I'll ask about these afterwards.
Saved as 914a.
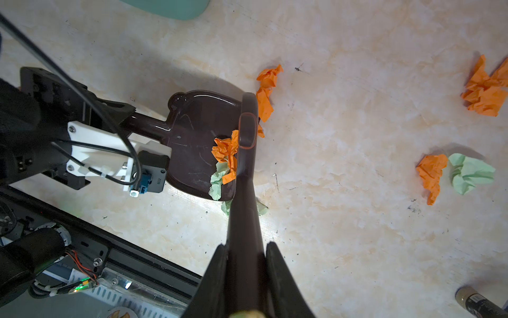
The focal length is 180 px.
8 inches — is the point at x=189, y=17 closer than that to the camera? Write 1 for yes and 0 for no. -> 0
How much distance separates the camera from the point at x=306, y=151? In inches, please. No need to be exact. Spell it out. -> Thirteen inches
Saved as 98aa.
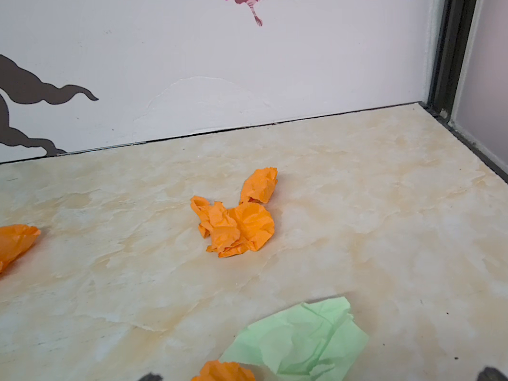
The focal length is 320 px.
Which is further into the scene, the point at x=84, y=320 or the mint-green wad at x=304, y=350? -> The point at x=84, y=320
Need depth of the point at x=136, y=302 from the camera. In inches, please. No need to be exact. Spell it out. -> Ten inches
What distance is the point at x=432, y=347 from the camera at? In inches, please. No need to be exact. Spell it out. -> Seven inches
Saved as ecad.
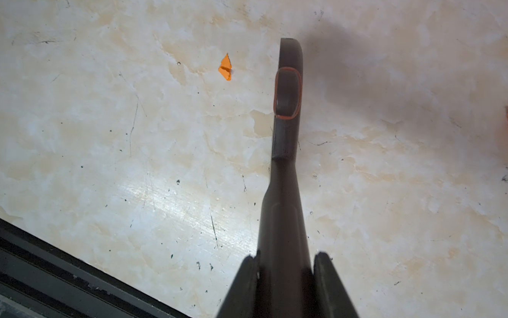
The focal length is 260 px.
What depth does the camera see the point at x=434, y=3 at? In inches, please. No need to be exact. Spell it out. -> Ten inches
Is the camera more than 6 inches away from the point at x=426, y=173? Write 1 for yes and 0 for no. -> 1
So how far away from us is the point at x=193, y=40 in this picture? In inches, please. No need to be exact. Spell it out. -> Eleven inches
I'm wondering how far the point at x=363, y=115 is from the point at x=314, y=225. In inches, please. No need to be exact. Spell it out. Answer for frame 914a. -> Eight inches
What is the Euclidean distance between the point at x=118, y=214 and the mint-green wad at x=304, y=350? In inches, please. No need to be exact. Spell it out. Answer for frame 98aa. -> Nine inches
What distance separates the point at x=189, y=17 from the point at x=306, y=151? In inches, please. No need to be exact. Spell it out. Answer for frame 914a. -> Twelve inches
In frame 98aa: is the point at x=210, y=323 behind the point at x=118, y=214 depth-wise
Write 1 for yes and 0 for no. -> 0
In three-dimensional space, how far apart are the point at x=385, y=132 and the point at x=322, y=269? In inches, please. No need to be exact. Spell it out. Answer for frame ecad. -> Ten inches
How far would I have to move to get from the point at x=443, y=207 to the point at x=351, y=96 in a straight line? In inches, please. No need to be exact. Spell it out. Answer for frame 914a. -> Ten inches
